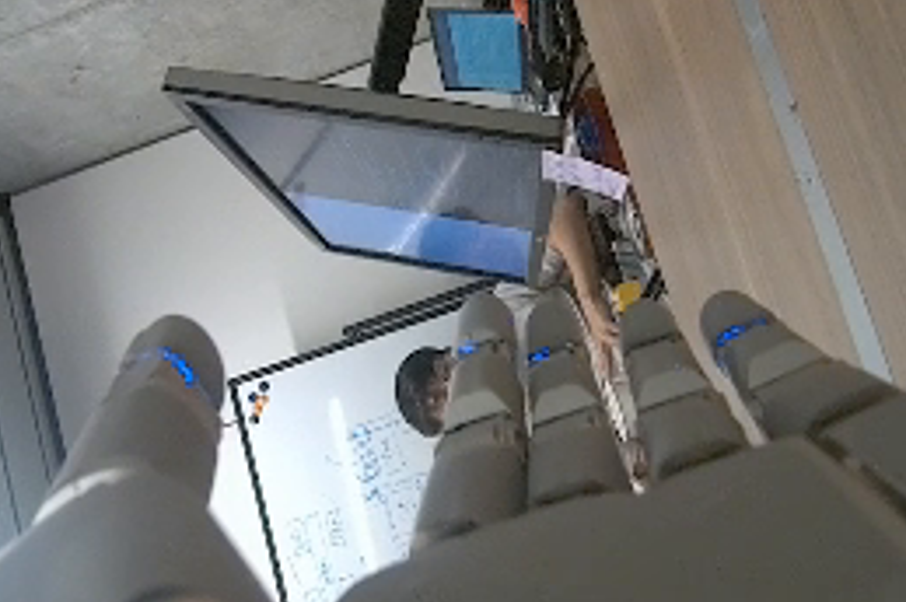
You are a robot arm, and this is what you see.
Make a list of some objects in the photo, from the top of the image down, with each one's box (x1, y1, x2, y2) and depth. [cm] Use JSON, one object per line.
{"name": "black computer monitor", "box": [164, 70, 563, 280], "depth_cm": 84.4}
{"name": "white paper", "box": [542, 150, 630, 203], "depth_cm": 70.0}

